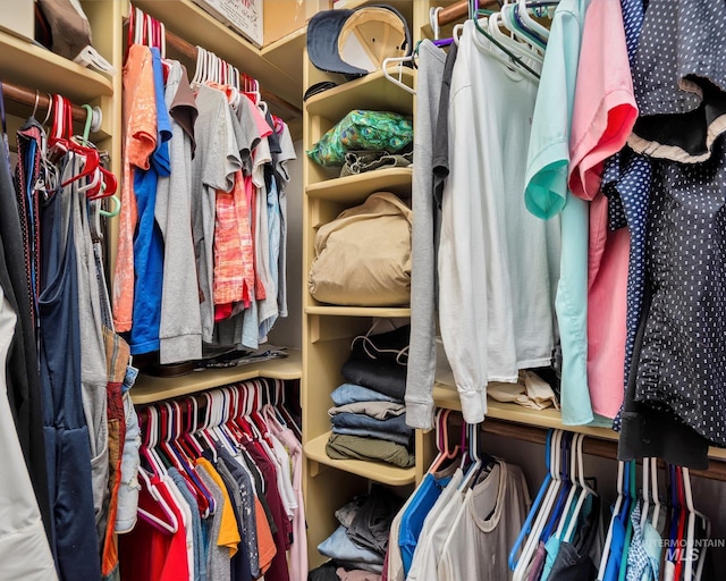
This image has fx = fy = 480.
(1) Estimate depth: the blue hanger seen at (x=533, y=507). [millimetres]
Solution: 1052 millimetres
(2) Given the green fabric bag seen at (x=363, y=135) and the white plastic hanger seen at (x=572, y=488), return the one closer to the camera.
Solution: the white plastic hanger
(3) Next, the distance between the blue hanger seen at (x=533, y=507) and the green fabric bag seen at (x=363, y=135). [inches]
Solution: 39.6 inches
